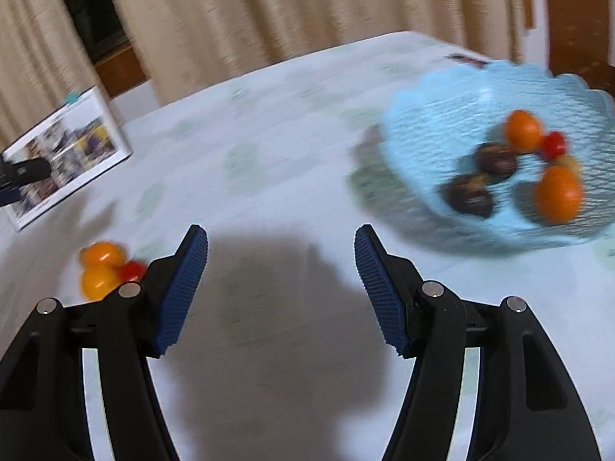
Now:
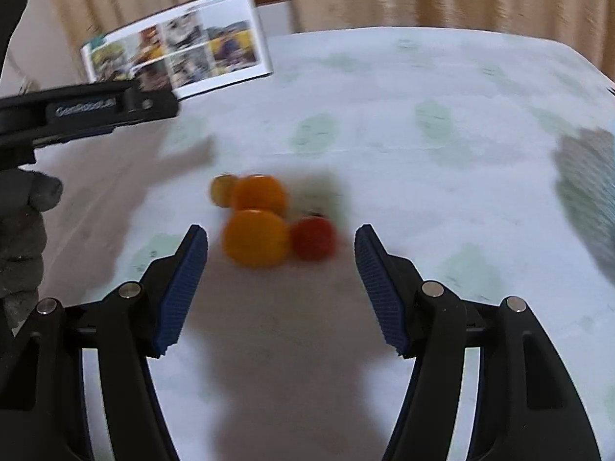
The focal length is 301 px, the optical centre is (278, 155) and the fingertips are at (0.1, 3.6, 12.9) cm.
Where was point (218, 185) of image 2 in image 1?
[80, 255]
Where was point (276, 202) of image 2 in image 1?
[109, 257]
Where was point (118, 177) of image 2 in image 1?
[30, 267]
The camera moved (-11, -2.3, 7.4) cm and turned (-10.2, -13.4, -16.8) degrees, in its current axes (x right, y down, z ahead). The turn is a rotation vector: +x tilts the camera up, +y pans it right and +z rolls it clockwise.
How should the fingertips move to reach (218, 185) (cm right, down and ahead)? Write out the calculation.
Match in image 1: (80, 255)
Lens distortion: too large to triangulate
Depth ≈ 23.6 cm
Right of the camera = (x − centre x) × depth ÷ focal length = (218 − 278) × 23.6 ÷ 301 = -4.7 cm
Down from the camera = (y − centre y) × depth ÷ focal length = (185 − 155) × 23.6 ÷ 301 = 2.4 cm
Offset = (right, down, depth) − fingertips = (-4.7, 2.4, 23.6) − (0.1, 3.6, 12.9) = (-4.8, -1.2, 10.7) cm
Would the fingertips close on that exact spot? no
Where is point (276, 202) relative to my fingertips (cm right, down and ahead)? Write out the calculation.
Match in image 1: (109, 257)
Lens distortion: too large to triangulate
Depth ≈ 20.5 cm
Right of the camera = (x − centre x) × depth ÷ focal length = (276 − 278) × 20.5 ÷ 301 = -0.1 cm
Down from the camera = (y − centre y) × depth ÷ focal length = (202 − 155) × 20.5 ÷ 301 = 3.2 cm
Offset = (right, down, depth) − fingertips = (-0.1, 3.2, 20.5) − (0.1, 3.6, 12.9) = (-0.2, -0.4, 7.6) cm
Would the fingertips close on that exact spot? no
